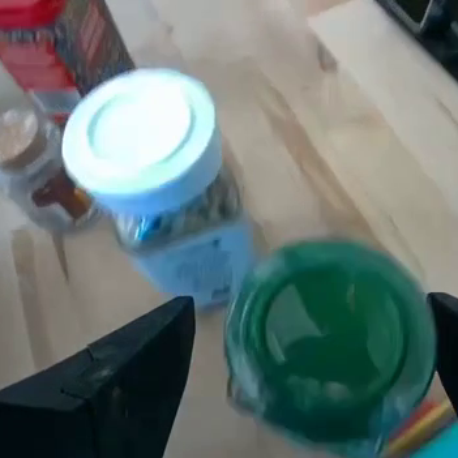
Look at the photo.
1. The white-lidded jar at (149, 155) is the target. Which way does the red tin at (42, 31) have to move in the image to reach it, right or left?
Right
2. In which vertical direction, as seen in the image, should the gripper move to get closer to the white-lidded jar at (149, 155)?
Up
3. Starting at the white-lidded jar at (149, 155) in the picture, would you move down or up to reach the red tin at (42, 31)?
Up
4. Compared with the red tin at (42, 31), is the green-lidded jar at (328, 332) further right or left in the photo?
Right
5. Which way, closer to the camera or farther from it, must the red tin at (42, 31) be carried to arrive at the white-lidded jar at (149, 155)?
Closer
